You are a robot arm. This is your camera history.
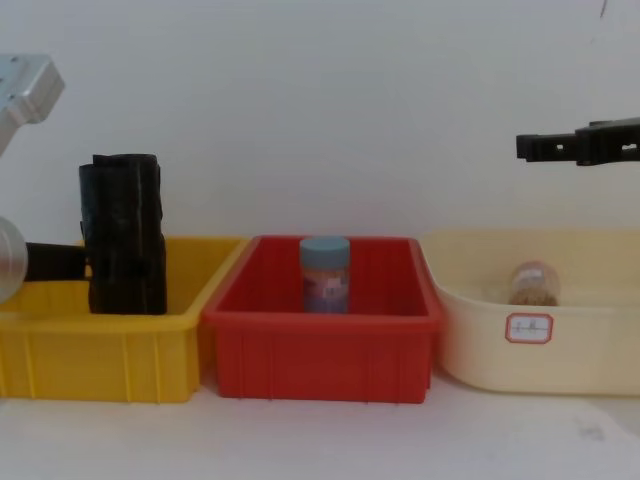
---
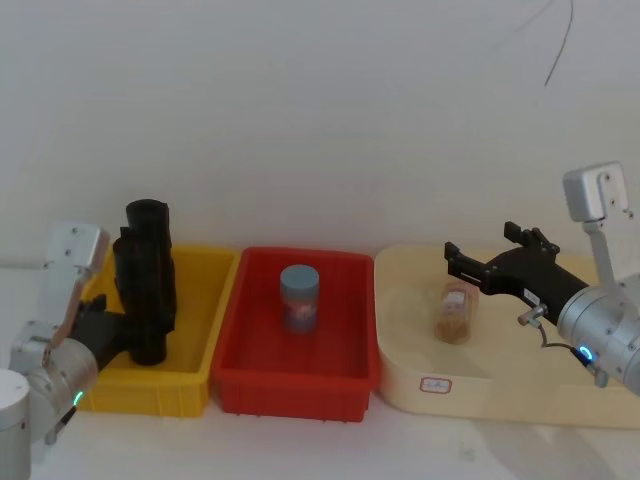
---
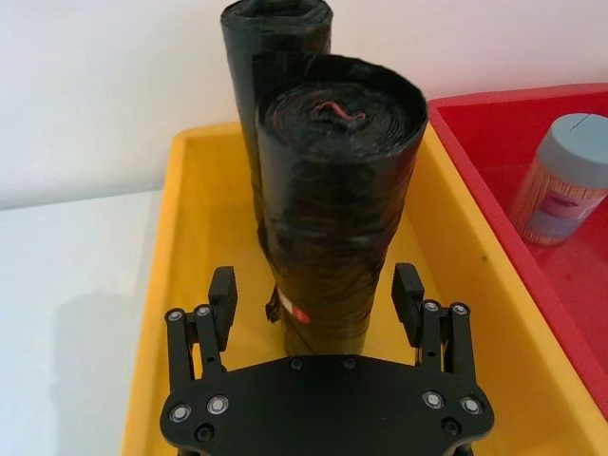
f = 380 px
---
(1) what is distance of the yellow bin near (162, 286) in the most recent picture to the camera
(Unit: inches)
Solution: 7.4 inches
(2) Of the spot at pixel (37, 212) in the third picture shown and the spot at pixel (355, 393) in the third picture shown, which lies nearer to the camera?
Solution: The spot at pixel (355, 393) in the third picture shown
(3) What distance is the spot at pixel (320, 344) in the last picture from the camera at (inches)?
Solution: 7.1 inches
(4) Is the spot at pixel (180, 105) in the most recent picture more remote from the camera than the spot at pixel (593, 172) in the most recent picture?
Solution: Yep
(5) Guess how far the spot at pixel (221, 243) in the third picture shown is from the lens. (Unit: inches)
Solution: 11.5 inches
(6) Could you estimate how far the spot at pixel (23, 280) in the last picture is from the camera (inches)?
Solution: 10.9 inches
